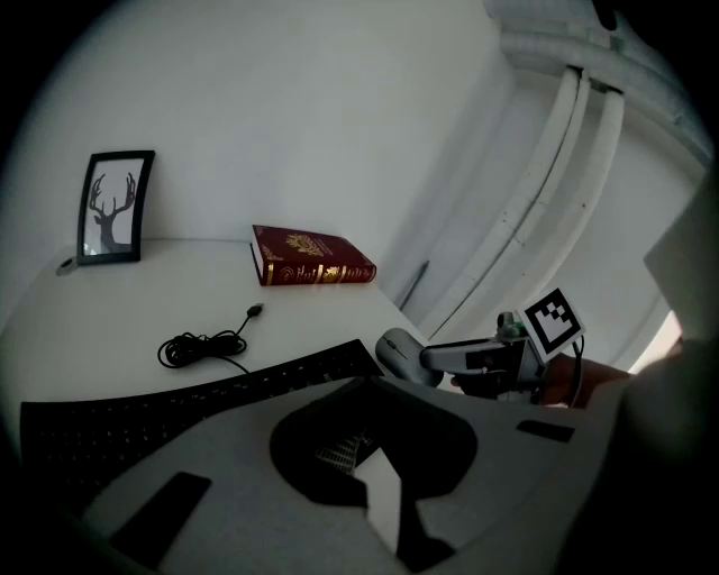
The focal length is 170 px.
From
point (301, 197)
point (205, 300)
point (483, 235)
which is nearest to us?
point (205, 300)

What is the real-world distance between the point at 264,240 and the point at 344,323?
224 millimetres

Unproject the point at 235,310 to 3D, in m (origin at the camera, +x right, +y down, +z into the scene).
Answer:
(-0.180, 0.031, 0.211)

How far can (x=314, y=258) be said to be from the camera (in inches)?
12.74

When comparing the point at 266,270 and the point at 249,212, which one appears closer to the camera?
the point at 266,270

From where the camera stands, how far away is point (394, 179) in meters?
0.481

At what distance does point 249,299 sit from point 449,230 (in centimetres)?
88.3

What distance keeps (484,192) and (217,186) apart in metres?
0.971

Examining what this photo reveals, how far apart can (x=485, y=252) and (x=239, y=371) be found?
715mm

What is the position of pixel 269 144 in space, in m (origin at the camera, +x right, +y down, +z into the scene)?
(-0.187, -0.296, 0.259)

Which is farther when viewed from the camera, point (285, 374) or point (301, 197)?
point (301, 197)

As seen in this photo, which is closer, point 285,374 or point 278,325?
point 285,374

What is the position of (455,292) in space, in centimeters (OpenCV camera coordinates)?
(36.8, 1.5, 61.0)

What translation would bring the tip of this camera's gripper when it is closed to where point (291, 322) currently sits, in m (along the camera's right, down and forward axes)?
(-0.112, -0.002, 0.131)

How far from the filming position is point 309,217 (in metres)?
0.422

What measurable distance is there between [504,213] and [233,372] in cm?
78.1

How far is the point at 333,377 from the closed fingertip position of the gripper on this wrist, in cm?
9.1

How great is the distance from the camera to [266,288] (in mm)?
276

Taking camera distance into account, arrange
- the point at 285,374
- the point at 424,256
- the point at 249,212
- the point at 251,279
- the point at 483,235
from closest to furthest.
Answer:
the point at 285,374, the point at 251,279, the point at 249,212, the point at 483,235, the point at 424,256

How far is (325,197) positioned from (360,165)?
0.128 meters

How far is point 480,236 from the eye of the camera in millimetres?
665

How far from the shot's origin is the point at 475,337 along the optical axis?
558 millimetres

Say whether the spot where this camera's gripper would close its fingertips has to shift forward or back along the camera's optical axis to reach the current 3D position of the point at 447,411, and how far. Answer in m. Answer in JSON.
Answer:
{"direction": "back", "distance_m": 0.054}

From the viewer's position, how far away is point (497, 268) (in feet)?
1.612

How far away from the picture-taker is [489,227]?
2.054 ft

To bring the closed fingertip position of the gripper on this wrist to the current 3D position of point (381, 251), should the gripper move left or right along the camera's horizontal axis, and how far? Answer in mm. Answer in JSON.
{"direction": "right", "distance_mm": 76}

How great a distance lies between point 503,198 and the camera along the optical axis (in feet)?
1.838
